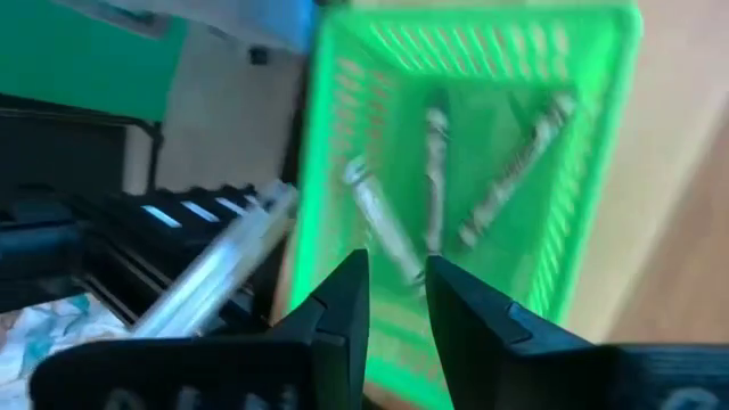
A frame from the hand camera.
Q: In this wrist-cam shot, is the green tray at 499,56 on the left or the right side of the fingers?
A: right
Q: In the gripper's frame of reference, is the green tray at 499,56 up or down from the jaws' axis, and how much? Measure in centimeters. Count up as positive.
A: 6.0
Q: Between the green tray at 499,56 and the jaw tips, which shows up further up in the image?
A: the green tray at 499,56
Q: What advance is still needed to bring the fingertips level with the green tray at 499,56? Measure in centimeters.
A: 6.1
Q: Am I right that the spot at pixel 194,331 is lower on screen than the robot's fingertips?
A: yes
